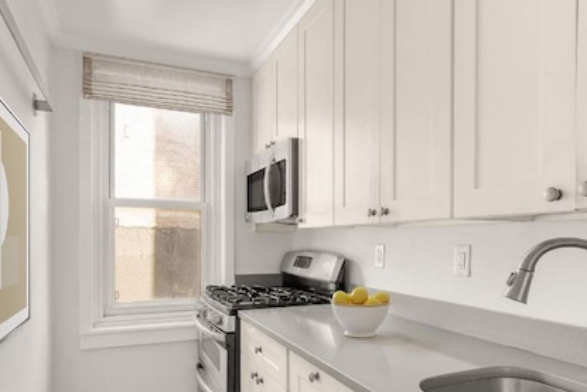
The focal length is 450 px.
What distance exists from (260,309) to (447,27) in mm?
1434

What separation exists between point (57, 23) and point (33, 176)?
3.35 ft

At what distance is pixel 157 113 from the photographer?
3.05m

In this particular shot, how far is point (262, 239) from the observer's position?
307 cm

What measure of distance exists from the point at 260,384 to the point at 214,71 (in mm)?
2032

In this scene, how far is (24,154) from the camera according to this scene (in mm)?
1750

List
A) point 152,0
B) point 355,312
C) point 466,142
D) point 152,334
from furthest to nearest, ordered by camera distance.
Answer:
point 152,334
point 152,0
point 355,312
point 466,142

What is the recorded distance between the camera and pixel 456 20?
50.4 inches

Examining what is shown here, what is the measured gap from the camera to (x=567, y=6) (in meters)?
0.96

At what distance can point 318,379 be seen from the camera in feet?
4.44

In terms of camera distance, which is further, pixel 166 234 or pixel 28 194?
pixel 166 234

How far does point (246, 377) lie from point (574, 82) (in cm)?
171

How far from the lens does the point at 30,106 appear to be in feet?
6.56

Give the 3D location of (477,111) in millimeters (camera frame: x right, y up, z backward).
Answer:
(486, 221, -1194)

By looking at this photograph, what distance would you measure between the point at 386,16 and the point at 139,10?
4.65ft

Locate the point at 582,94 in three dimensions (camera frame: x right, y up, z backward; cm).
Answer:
(58, 20, -92)

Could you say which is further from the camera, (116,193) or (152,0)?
(116,193)

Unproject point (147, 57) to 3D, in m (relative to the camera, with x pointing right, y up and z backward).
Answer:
(-0.90, 0.85, -2.87)

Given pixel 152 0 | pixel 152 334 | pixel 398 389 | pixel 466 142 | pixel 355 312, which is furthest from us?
pixel 152 334

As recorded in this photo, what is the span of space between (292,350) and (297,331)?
138 mm

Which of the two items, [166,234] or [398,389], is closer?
[398,389]

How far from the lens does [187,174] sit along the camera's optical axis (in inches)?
122

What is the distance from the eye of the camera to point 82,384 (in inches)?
103
